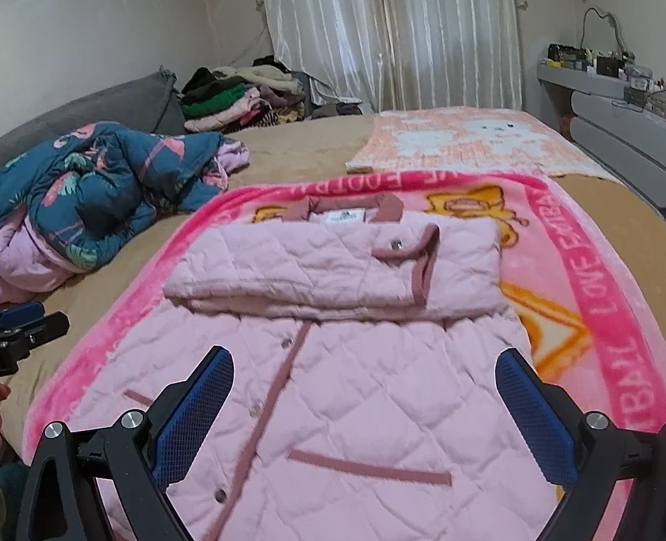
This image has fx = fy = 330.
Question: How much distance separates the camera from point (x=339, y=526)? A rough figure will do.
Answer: 192 millimeters

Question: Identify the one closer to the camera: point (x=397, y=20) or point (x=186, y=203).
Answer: Point (x=186, y=203)

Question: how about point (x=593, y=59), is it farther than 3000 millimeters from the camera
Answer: No

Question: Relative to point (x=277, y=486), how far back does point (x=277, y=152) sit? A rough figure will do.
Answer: 1053 millimeters

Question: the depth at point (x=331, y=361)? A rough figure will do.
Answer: 345 millimeters

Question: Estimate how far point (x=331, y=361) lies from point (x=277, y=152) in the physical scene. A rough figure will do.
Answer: 1134 millimeters

